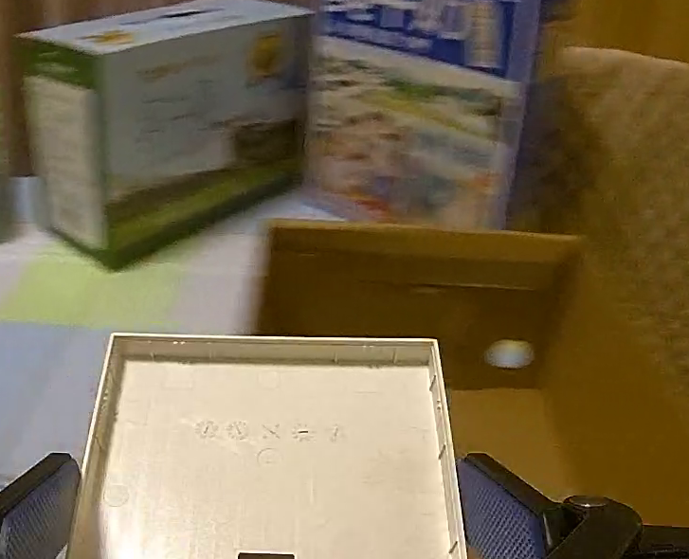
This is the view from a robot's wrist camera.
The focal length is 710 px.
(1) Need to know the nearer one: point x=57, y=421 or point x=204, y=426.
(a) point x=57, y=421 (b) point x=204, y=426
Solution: (b)
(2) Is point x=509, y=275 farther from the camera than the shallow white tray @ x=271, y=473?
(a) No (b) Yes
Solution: (b)
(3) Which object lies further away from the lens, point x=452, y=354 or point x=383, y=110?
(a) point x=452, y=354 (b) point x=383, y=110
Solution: (b)
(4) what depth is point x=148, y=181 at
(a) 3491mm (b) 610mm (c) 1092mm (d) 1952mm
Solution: (b)
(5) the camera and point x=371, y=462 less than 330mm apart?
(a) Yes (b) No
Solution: (a)
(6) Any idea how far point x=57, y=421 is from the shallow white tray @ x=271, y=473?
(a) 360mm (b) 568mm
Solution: (a)
